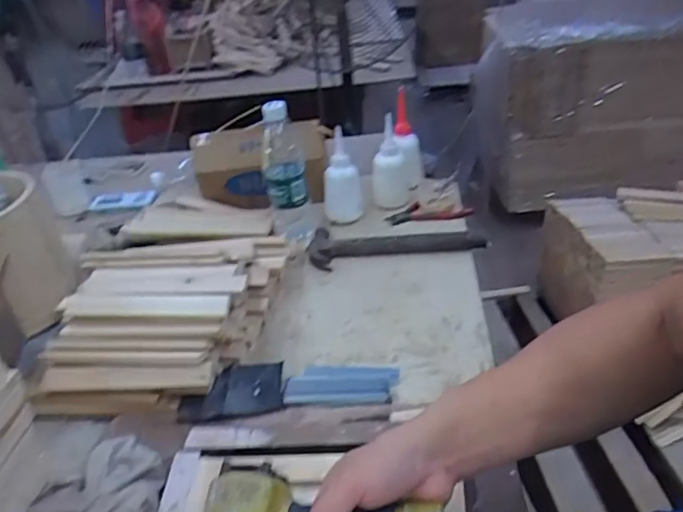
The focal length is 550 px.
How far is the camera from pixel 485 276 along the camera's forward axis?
2048 millimetres

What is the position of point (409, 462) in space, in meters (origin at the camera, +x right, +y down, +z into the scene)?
(0.052, 0.159, 0.425)

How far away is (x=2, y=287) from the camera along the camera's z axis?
2.376 ft

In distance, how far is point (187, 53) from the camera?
1.920 meters

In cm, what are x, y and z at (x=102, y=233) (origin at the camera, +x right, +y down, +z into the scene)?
(-41.0, -3.9, 95.1)

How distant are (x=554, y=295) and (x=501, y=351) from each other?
0.213 m

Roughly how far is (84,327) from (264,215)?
14.47 inches

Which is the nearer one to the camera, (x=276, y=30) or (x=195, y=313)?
(x=195, y=313)

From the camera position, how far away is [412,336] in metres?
0.699

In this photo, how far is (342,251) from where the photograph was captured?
858 millimetres

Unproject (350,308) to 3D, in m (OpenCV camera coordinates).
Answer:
(0.013, 0.073, 0.764)

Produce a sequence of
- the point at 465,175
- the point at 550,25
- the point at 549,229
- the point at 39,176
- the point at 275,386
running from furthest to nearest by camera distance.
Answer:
the point at 465,175
the point at 550,25
the point at 549,229
the point at 39,176
the point at 275,386

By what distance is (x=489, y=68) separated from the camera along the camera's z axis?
1.968 m

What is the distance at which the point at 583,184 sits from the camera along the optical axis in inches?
77.22

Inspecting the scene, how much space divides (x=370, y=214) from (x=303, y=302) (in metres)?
0.255

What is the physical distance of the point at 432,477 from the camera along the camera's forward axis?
433 mm

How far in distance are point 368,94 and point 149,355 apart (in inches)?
60.78

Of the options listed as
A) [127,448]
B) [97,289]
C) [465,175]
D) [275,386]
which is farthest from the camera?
[465,175]

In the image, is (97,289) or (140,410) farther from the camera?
(97,289)

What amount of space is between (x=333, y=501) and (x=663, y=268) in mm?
1124

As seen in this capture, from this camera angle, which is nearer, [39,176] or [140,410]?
[140,410]

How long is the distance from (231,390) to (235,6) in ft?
5.875

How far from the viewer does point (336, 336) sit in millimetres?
721
